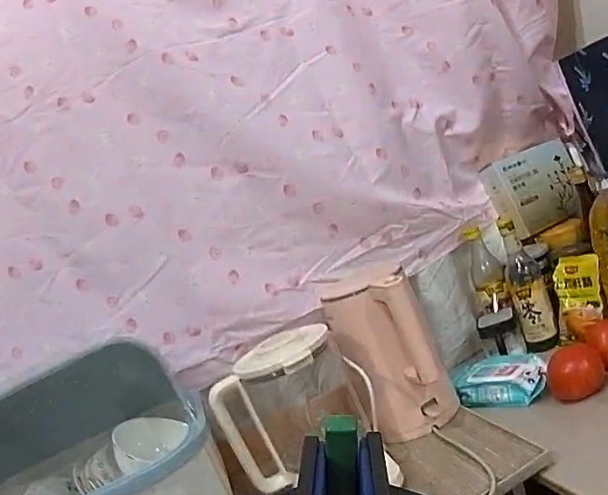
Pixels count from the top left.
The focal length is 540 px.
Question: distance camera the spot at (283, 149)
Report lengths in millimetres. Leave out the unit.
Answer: 908

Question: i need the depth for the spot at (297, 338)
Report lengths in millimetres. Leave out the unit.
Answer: 702

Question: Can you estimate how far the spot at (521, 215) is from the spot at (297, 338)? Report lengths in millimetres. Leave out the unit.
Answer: 582

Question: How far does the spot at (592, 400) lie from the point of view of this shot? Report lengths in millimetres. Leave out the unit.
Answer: 680

